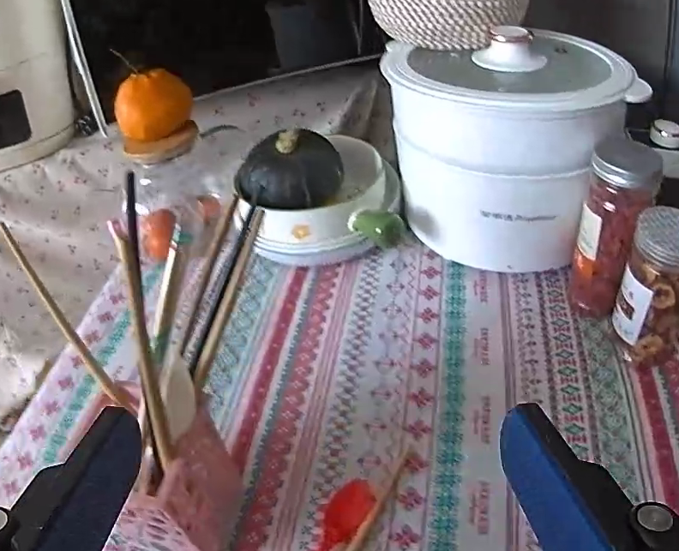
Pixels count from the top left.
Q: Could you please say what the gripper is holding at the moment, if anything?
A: Nothing; it's empty.
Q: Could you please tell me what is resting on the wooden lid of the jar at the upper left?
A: It is a round orange fruit that looks like a mandarin or tangerine.
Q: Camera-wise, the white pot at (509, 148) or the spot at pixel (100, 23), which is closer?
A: the white pot at (509, 148)
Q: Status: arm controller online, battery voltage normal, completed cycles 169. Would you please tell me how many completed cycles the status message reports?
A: 169 cycles
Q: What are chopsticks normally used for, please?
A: They are normally used for picking up food when eating or cooking.
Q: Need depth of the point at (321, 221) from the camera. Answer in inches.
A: 18.2 inches
